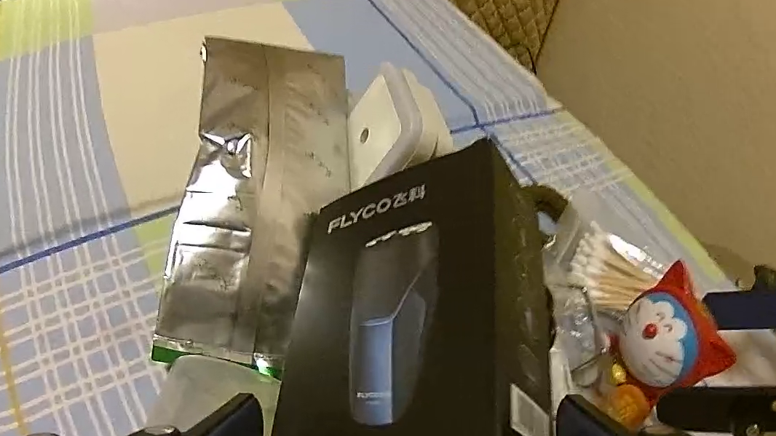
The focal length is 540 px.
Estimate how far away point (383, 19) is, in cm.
38.7
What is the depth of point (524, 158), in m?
0.333
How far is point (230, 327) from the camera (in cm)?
19.4
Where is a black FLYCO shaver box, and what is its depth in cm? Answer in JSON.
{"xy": [411, 428], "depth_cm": 13.6}
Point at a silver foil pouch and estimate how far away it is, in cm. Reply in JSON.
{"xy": [274, 110], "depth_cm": 22.3}
